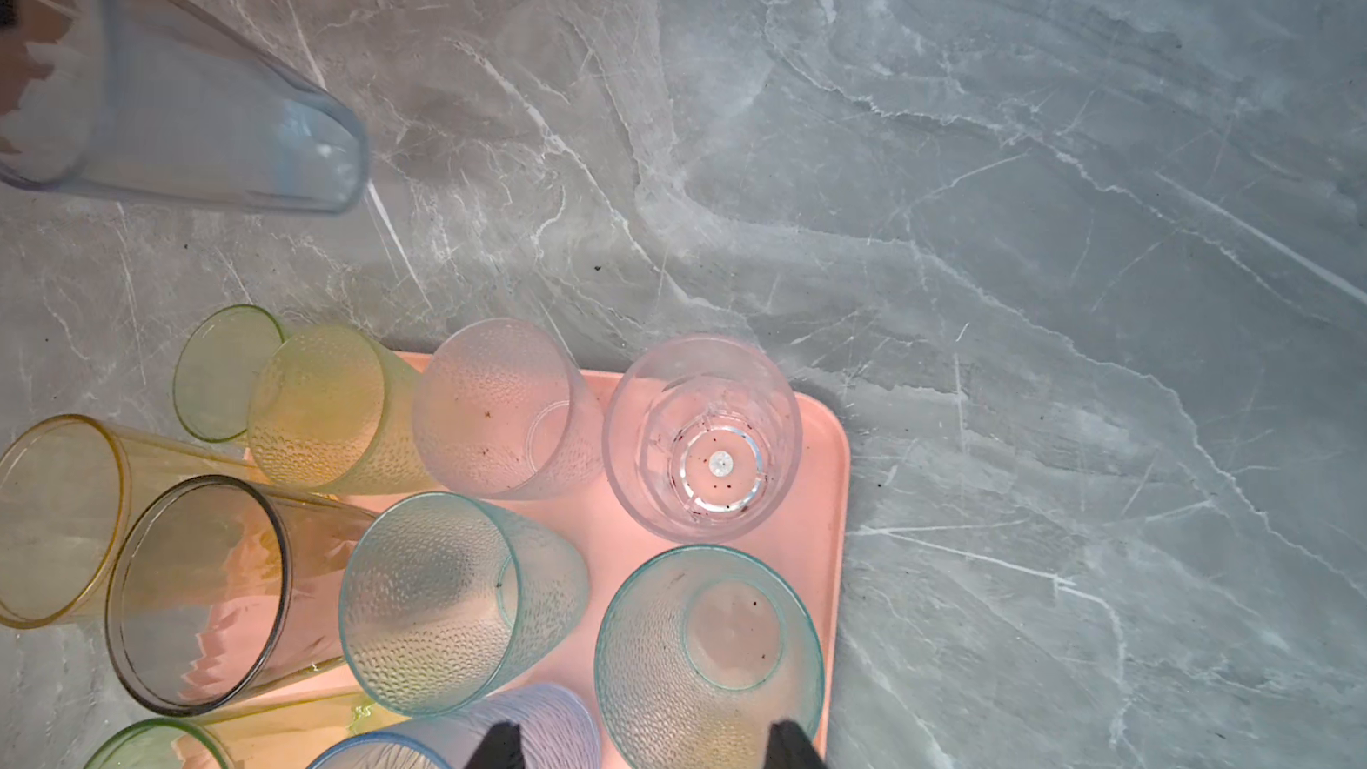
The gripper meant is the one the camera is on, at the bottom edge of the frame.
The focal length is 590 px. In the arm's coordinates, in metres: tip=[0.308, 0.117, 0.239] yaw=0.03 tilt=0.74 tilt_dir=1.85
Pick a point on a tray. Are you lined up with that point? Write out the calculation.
Tray: at (792, 541)
Where the gripper would land, going straight down: (730, 664)
Error right in the picture ~ 0.022 m
Error up in the picture ~ 0.046 m
Picture right, in the arm's axes = (cos(yaw), sin(yaw)) = (cos(0.03), sin(0.03)) = (1.000, 0.030)
Picture up, in the arm's axes = (-sin(yaw), cos(yaw)) = (-0.030, 1.000)
Move = error right * picture right + error up * picture up = 0.022 * (1.000, 0.030) + 0.046 * (-0.030, 1.000) = (0.021, 0.047) m
New position = tip + move = (0.308, 0.117) + (0.021, 0.047) = (0.329, 0.164) m
Length of the move = sqrt(0.021**2 + 0.047**2) = 0.051 m
Lined up (within 0.02 m)? 0.051 >= 0.02, so no
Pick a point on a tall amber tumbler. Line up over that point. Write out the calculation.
Tall amber tumbler: at (78, 476)
Where the gripper would land, going straight down: (730, 664)
Error right in the picture ~ -0.281 m
Error up in the picture ~ 0.066 m
Picture right, in the arm's axes = (cos(yaw), sin(yaw)) = (cos(0.03), sin(0.03)) = (1.000, 0.030)
Picture up, in the arm's axes = (-sin(yaw), cos(yaw)) = (-0.030, 1.000)
Move = error right * picture right + error up * picture up = -0.281 * (1.000, 0.030) + 0.066 * (-0.030, 1.000) = (-0.283, 0.058) m
New position = tip + move = (0.308, 0.117) + (-0.283, 0.058) = (0.025, 0.175) m
Length of the move = sqrt((-0.283)**2 + 0.058**2) = 0.289 m
Lined up before the move (within 0.02 m)? 0.289 >= 0.02, so no
